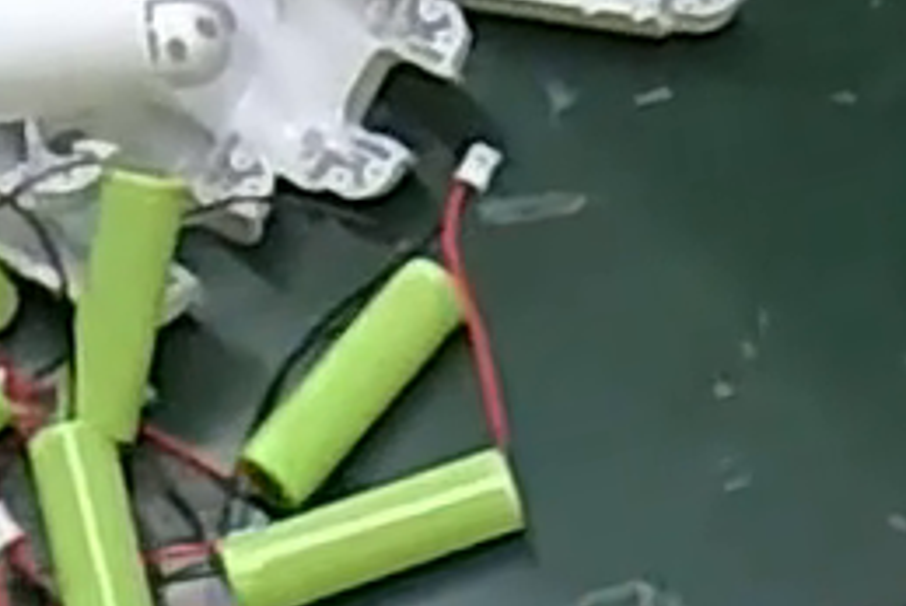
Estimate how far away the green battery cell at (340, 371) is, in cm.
37.9
